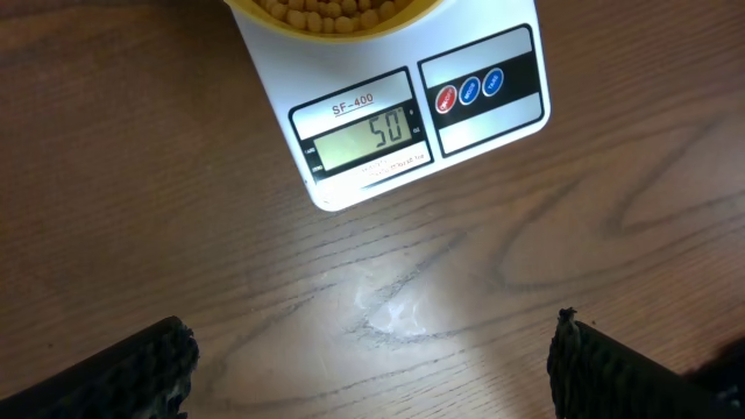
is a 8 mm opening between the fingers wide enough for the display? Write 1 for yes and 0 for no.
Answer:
0
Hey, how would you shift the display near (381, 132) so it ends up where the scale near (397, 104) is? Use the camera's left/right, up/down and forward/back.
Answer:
right by 9 mm, up by 15 mm and back by 3 mm
